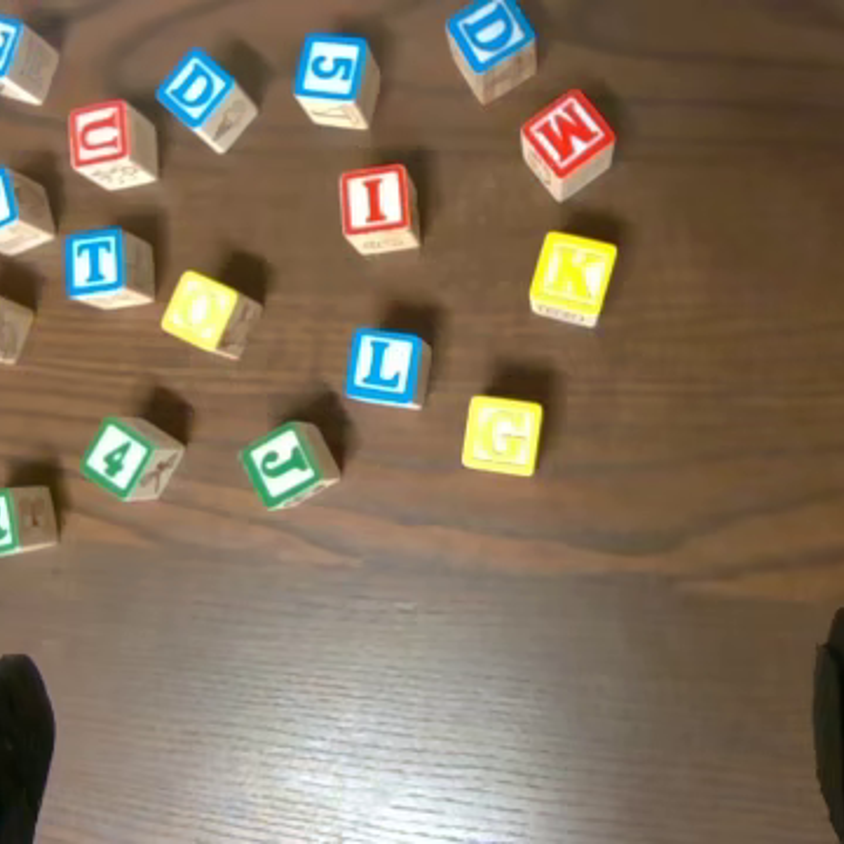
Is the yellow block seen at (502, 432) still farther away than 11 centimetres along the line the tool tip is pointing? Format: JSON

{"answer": true}

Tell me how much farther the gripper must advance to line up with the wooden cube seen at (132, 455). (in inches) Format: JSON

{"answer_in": 9.4}

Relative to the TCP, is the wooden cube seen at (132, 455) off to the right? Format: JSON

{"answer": false}

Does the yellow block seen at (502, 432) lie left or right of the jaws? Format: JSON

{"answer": "right"}

